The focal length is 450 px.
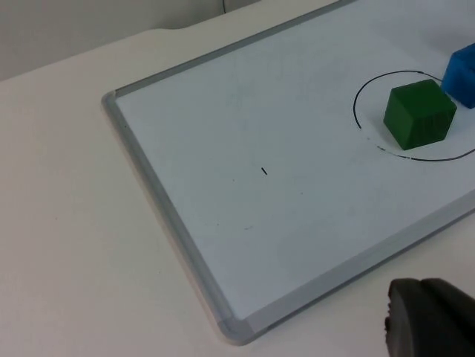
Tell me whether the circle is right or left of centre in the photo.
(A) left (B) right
(B) right
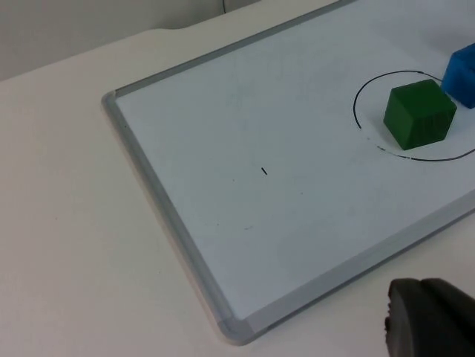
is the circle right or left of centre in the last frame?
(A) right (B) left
(A) right
